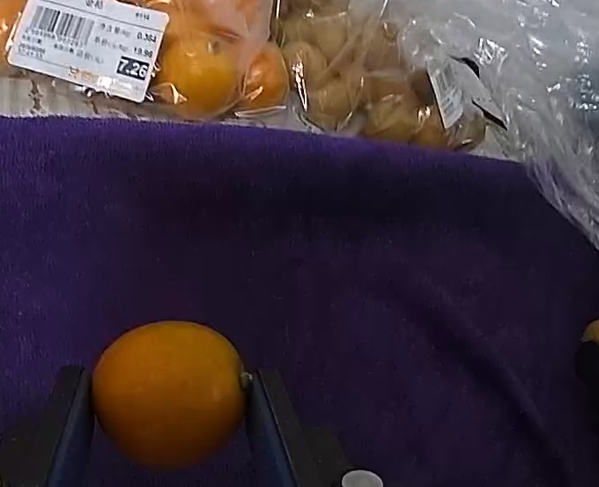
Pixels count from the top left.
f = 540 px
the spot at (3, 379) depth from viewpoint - 12.9 cm
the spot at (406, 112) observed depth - 24.7 cm
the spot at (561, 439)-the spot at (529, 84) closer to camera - The spot at (561, 439)
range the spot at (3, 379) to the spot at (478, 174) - 20.3 cm
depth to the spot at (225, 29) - 21.0 cm
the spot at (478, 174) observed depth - 23.2 cm
